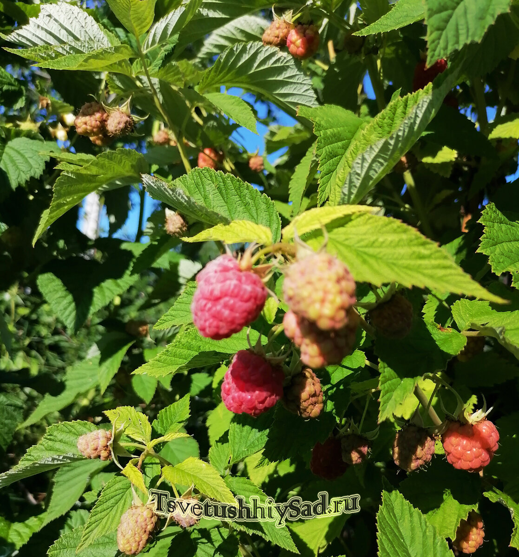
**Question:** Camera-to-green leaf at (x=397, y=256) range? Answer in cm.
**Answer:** 19.1

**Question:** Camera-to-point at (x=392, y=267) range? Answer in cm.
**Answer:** 19.0

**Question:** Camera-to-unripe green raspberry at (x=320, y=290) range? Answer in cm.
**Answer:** 17.0

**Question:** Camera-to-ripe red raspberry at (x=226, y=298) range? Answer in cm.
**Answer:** 19.0

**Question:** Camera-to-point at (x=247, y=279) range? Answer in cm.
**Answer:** 19.2

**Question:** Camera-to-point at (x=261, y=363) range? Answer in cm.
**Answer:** 23.5

